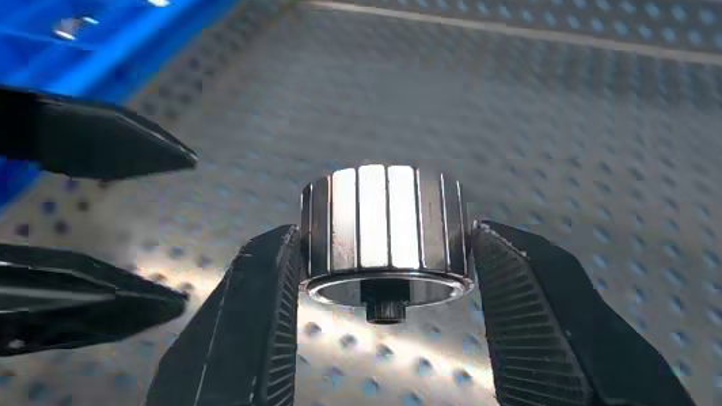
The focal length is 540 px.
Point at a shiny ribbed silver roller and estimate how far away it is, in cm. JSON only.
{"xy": [384, 227], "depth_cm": 9.7}
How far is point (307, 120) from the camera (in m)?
0.324
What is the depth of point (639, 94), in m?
0.320
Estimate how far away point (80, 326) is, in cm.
12.5
